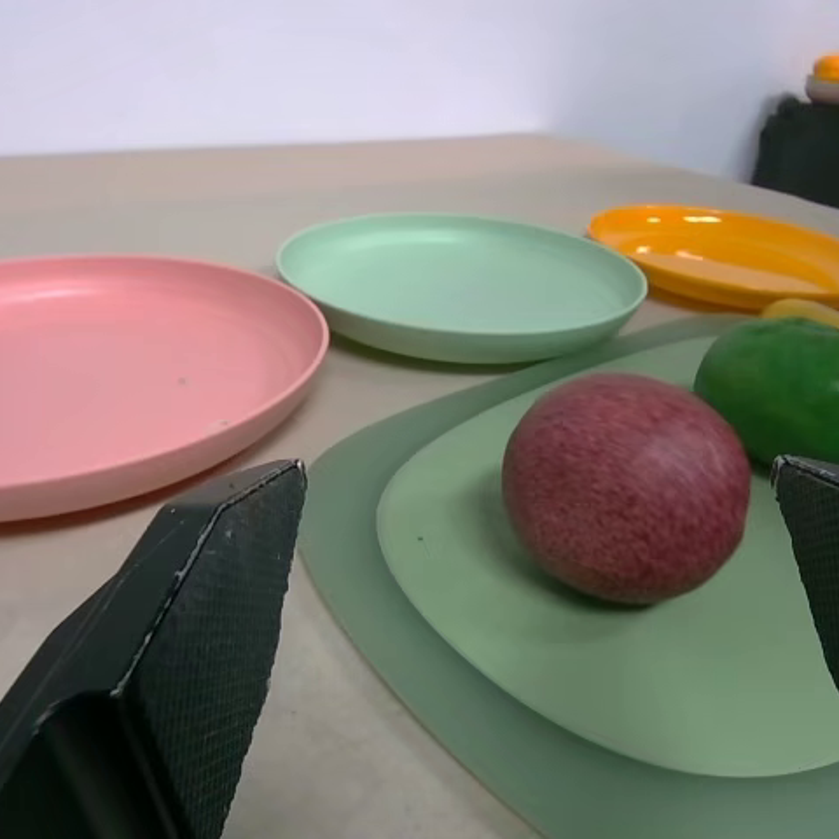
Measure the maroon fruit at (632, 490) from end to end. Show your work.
Physical size: about 5.8 cm
Opposite edges: (508, 449), (743, 527)
Size in the image = sqrt((743 - 508)^2 + (527 - 449)^2) = 248 px
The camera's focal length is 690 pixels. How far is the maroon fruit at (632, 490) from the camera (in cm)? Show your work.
Depth = focal length * physical size / size in the image = 690 * 5.8 / 248 = 16.1 cm
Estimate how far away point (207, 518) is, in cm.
7.3
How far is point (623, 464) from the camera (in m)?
0.153
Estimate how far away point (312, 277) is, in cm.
35.0
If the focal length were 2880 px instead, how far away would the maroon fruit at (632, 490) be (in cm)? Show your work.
Depth = focal length * physical size / size in the image = 2880 * 5.8 / 248 = 67.4 cm
